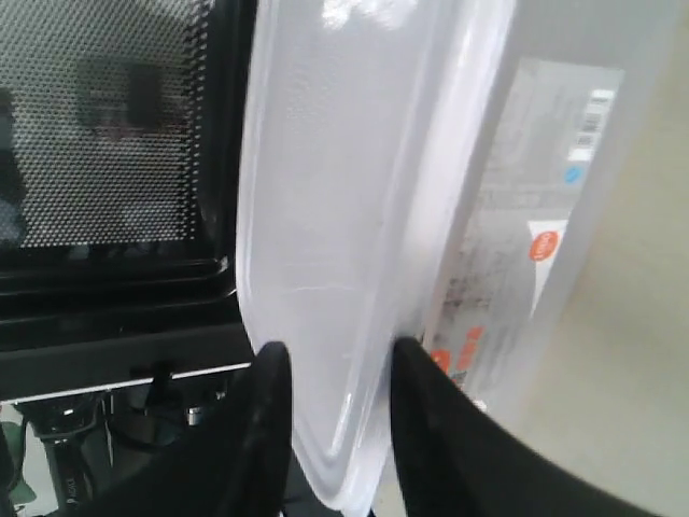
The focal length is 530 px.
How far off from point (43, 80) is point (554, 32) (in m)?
0.20

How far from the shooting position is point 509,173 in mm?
116

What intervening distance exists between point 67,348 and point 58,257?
0.140 feet

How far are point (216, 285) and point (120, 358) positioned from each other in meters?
0.06

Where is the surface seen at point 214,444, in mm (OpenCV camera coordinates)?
(-18, 30, 76)

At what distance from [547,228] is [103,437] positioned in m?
0.43

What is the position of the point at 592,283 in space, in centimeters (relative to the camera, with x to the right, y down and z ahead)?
(6.7, 1.3, 14.3)

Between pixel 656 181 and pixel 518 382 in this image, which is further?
pixel 518 382

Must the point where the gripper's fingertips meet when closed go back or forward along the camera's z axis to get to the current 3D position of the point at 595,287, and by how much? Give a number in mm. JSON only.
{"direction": "forward", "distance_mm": 23}

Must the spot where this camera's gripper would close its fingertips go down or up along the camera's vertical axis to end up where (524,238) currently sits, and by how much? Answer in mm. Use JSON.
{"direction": "up", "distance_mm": 31}

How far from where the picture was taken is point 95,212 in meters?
0.25

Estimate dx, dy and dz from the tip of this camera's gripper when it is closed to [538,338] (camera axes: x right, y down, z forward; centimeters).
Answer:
(5.8, -0.2, 3.5)

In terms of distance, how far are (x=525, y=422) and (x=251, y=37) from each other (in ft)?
0.59

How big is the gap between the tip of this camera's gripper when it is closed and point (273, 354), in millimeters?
21

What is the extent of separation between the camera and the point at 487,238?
0.12 metres

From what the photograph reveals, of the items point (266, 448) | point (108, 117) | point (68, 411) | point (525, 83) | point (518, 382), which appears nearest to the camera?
point (266, 448)

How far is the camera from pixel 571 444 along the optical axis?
15.8 centimetres

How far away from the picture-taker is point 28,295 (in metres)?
0.25

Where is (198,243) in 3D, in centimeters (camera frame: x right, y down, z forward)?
(-7.3, 0.4, 26.8)

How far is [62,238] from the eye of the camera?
0.810ft

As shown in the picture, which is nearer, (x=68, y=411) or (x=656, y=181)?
(x=656, y=181)

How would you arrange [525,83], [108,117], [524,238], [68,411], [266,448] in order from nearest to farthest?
[266,448], [525,83], [524,238], [108,117], [68,411]

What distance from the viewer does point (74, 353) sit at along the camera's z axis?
0.25 m

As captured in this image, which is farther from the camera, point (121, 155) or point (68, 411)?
point (68, 411)

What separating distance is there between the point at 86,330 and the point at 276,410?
0.19 meters

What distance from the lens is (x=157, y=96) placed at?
0.23 metres

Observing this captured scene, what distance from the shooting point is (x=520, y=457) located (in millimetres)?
73
